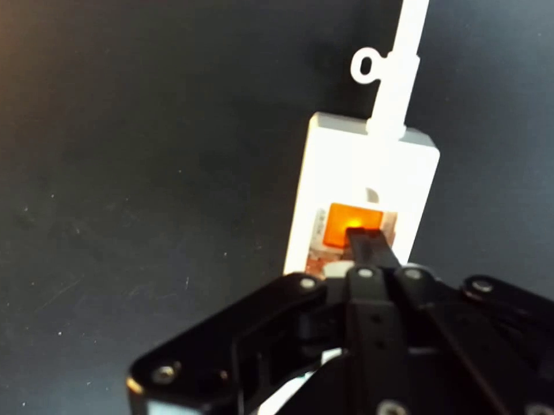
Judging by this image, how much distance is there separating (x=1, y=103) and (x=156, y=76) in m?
0.080

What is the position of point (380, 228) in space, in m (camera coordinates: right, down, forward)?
(0.043, 0.009, 0.173)

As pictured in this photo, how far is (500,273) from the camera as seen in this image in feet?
0.695

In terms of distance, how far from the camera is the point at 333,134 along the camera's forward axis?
0.160 meters

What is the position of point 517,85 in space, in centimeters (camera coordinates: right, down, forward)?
(10.2, -5.2, 17.8)

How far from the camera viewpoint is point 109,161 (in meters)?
0.215

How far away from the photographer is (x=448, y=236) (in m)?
0.208

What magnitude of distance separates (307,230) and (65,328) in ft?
0.582

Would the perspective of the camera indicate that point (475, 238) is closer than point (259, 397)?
No

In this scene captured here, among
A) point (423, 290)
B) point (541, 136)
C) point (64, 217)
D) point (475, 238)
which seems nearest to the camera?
point (423, 290)

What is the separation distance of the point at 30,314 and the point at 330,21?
23.6cm

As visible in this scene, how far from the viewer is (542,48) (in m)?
0.171

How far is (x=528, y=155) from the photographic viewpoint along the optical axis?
188mm

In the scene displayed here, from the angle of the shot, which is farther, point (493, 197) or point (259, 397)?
point (493, 197)

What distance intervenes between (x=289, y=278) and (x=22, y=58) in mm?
170

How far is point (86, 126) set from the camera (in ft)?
0.686

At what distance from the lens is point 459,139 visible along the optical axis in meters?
0.189
